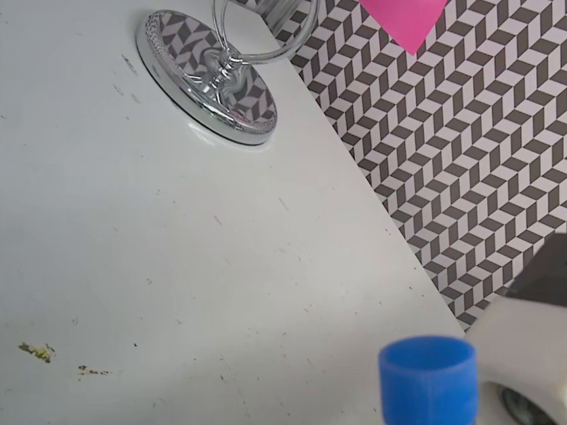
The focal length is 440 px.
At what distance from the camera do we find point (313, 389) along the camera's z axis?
14.61 inches

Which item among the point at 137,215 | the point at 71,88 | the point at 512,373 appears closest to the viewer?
the point at 512,373

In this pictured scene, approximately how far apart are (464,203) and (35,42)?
0.52 meters

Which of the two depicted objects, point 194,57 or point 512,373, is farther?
point 194,57

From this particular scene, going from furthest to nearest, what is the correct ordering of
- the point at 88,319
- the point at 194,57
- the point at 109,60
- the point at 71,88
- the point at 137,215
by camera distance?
the point at 194,57, the point at 109,60, the point at 71,88, the point at 137,215, the point at 88,319

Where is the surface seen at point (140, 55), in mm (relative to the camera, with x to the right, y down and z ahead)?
(-122, -133, 490)

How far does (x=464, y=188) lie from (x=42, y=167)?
1.719ft

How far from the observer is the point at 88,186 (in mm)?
364

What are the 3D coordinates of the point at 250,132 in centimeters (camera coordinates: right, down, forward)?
(-2.7, -7.7, 51.5)

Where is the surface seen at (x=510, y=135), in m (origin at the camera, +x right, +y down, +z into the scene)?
(0.332, -0.109, 0.599)

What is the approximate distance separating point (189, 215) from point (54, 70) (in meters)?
0.14

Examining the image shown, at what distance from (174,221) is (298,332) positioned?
0.440 ft

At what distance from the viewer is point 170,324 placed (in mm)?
331

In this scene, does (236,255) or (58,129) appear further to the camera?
(236,255)

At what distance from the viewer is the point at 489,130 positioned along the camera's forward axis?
617mm

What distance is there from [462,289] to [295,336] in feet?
1.27

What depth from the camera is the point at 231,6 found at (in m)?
0.74

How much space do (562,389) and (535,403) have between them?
0.045ft

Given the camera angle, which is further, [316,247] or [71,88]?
[316,247]

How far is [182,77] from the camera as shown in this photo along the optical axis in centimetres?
48.3

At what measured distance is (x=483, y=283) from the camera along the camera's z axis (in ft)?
2.12

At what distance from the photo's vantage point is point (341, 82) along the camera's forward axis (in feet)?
2.49

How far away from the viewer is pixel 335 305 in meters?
0.46
